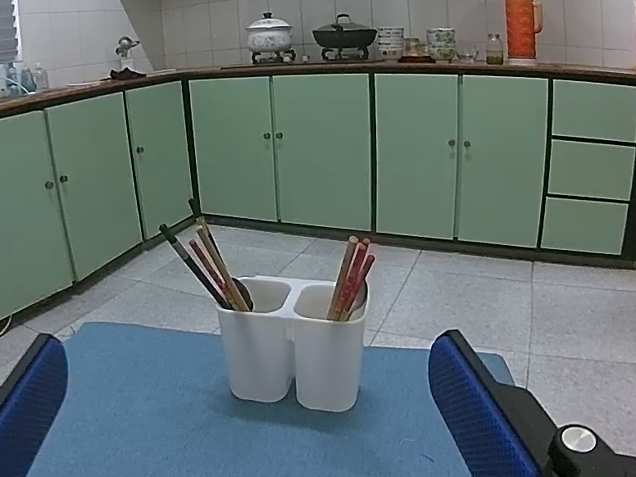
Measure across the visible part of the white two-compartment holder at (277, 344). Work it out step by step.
Physical size ~ 14.0 cm
Edge pixels: (221, 336), (362, 349)
Apparent size = sqrt((362 - 221)**2 + (349 - 336)**2) = 142 px
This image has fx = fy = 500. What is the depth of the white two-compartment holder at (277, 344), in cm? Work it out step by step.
Depth = focal length * physical size / apparent size = 500 * 14.0 / 142 = 49.3 cm
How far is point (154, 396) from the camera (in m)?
0.53
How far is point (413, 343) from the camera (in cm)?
140.1
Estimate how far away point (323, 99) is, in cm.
207.5
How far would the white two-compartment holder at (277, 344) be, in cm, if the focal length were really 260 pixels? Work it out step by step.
Depth = focal length * physical size / apparent size = 260 * 14.0 / 142 = 25.6 cm
